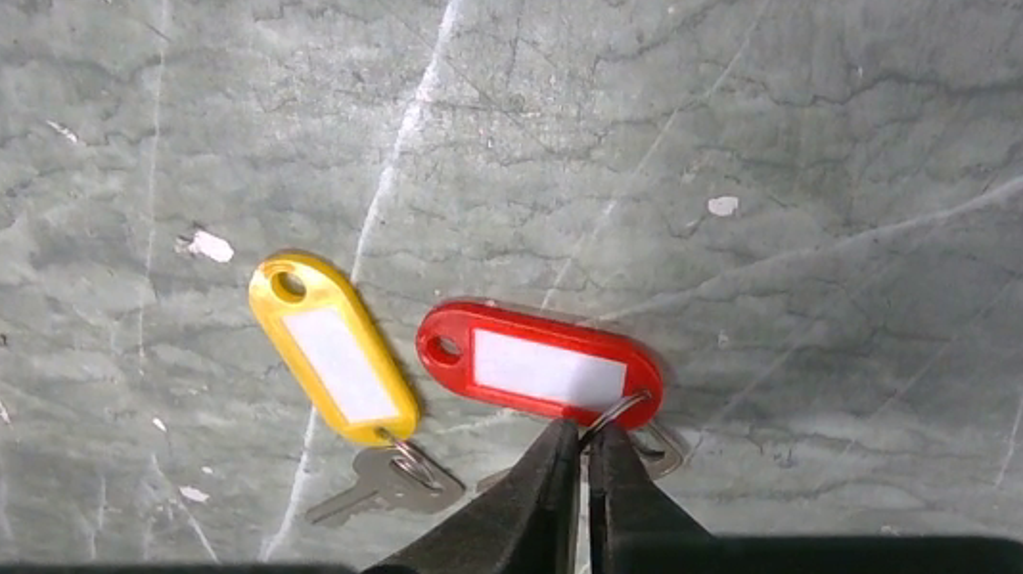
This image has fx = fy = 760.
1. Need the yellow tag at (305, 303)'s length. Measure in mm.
46mm
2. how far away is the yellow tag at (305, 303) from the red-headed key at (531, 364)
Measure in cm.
4.5cm
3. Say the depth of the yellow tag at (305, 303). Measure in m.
0.145m
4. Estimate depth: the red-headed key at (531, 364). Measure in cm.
14.4cm
